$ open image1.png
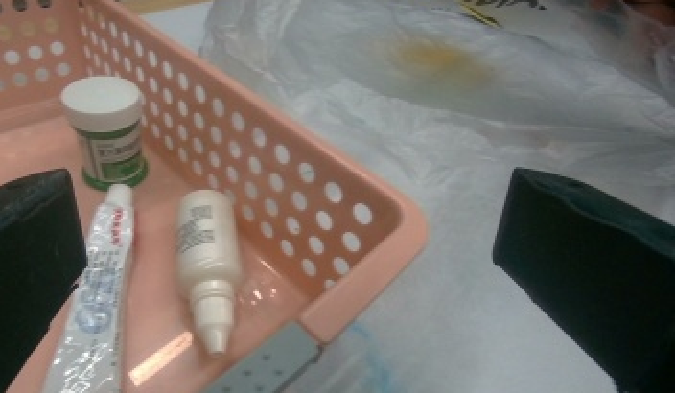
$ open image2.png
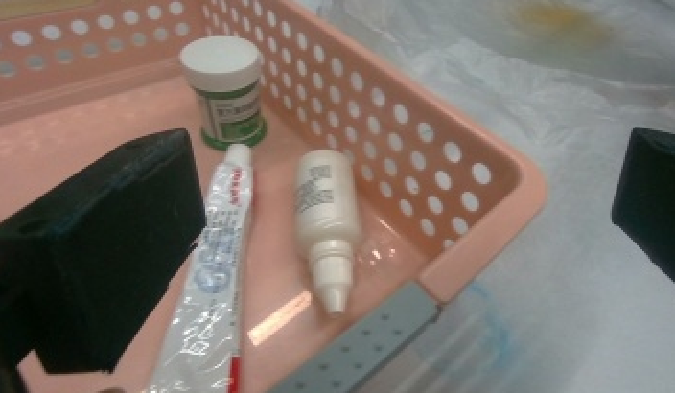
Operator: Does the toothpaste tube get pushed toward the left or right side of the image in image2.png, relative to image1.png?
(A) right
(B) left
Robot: A
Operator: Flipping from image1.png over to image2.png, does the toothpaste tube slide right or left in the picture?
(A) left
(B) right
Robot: B
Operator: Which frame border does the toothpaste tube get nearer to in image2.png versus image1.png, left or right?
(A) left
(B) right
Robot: B
